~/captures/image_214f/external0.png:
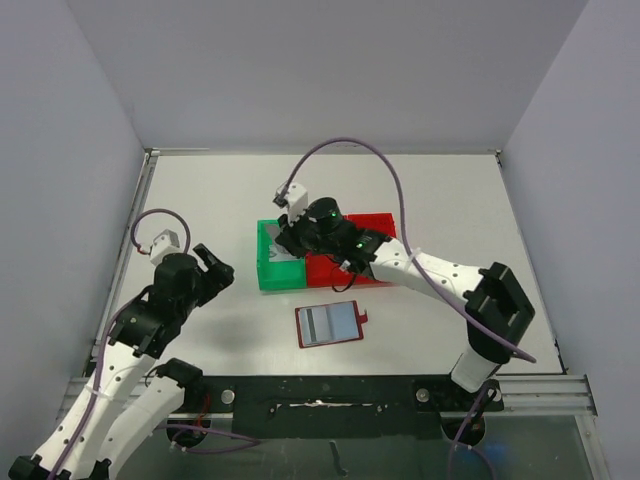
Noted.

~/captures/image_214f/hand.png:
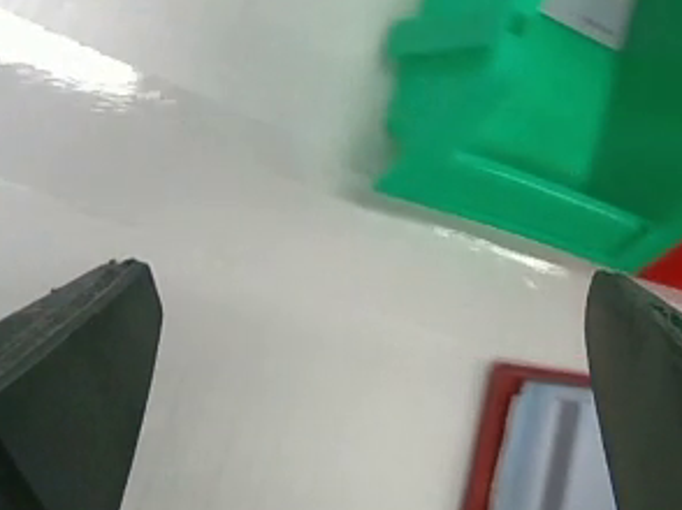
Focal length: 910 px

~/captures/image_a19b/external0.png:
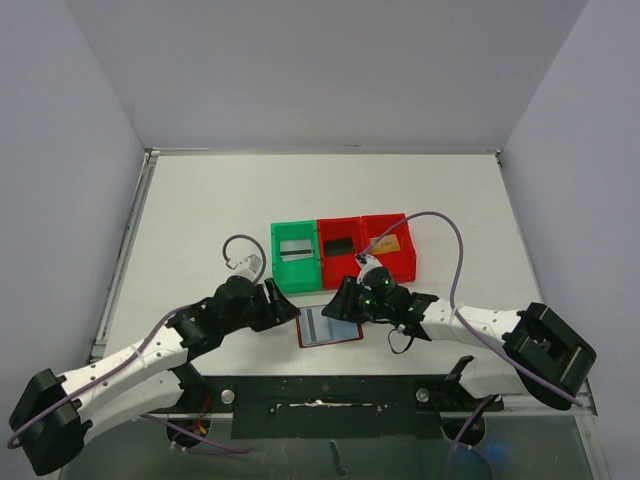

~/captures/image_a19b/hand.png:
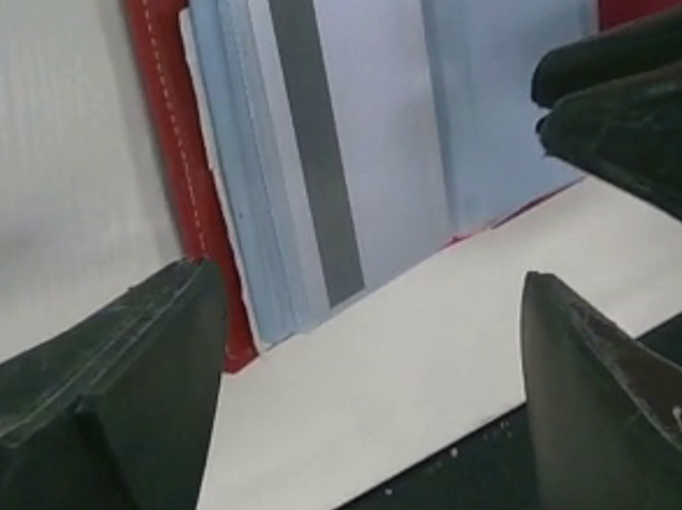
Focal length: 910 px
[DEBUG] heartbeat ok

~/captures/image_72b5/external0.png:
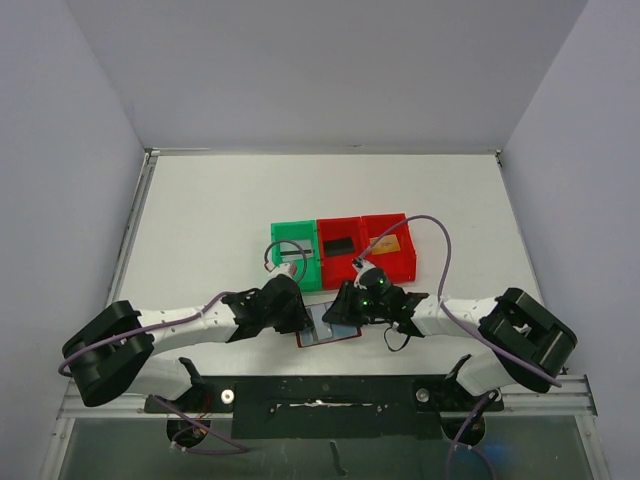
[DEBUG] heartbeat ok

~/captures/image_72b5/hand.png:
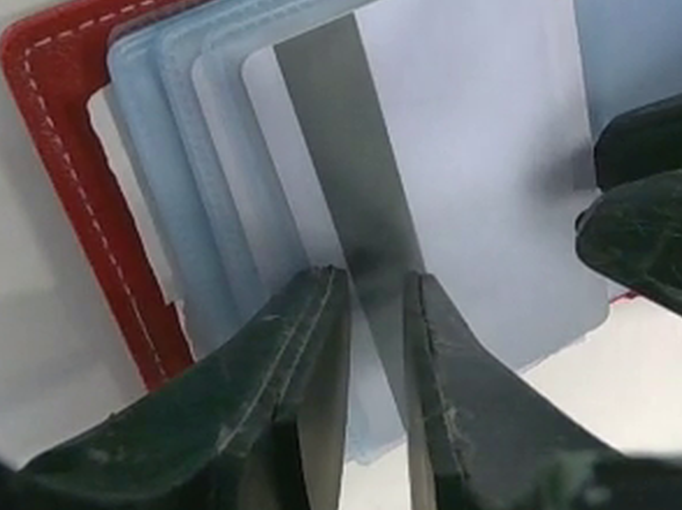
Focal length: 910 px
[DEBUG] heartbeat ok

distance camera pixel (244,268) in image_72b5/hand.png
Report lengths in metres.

0.147 m

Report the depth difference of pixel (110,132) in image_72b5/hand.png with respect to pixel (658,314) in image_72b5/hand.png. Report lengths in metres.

-0.084 m

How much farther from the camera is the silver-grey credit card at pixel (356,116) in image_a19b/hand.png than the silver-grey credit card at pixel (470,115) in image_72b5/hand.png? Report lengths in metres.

0.087 m

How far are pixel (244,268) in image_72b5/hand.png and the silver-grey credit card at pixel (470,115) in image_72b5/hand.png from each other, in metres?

0.045 m

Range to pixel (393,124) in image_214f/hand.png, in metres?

0.328 m

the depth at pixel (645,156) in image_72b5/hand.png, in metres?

0.156 m

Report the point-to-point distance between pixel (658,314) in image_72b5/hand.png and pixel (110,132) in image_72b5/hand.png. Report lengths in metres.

0.144 m

